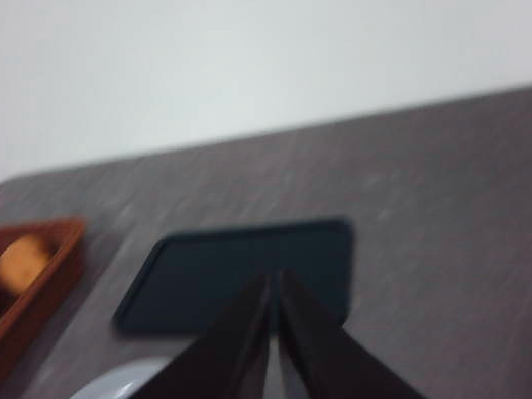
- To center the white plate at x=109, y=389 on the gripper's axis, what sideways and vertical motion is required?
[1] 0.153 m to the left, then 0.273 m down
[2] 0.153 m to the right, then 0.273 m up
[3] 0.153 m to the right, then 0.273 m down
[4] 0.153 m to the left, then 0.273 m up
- 1
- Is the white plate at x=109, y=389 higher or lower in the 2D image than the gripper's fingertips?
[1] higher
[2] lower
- 2
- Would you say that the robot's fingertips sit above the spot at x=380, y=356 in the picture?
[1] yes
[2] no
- 1
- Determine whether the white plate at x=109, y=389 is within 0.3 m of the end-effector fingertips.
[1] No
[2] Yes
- 1
